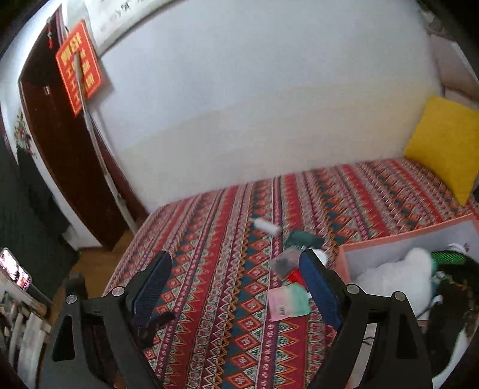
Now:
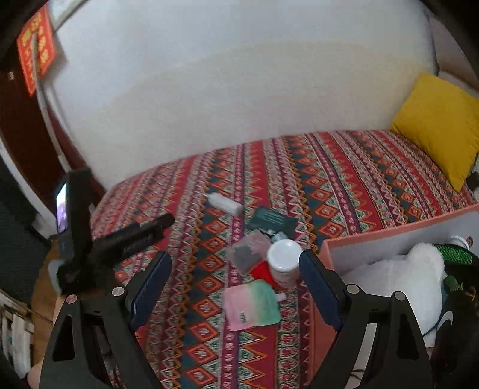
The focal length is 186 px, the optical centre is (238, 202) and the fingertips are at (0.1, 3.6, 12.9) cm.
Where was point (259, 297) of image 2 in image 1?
[294, 296]
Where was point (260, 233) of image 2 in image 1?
[295, 249]
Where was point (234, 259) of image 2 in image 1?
[275, 268]
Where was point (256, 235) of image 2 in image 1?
[292, 250]
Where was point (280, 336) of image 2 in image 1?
[310, 325]
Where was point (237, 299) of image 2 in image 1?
[277, 298]
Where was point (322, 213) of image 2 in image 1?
[343, 233]
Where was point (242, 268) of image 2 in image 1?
[281, 275]
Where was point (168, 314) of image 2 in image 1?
[219, 312]
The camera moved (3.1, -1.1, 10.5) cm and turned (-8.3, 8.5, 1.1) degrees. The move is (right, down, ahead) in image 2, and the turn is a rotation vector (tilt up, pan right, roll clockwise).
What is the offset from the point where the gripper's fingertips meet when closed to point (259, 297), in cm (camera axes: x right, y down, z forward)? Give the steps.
In image 1: (294, 296)
Lens distortion: too large to triangulate
Depth by eye ≈ 25.5 cm
Right of the camera ≈ 3.2 cm
Down from the camera ≈ 14.5 cm
Offset = (right, down, depth) - fingertips = (3.2, 14.5, 25.5) - (0.1, 3.6, 12.9) = (3.1, 10.9, 12.6) cm
Between the fingers? no
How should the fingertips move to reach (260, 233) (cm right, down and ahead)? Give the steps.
In image 1: (295, 249)
Lens distortion: too large to triangulate
Depth by eye ≈ 32.2 cm
Right of the camera = (x - centre x) * depth / focal length = (260 - 238) * 32.2 / 186 = 3.8 cm
Down from the camera = (y - centre y) * depth / focal length = (233 - 202) * 32.2 / 186 = 5.4 cm
Offset = (right, down, depth) - fingertips = (3.8, 5.4, 32.2) - (0.1, 3.6, 12.9) = (3.7, 1.8, 19.3) cm
Between the fingers? no
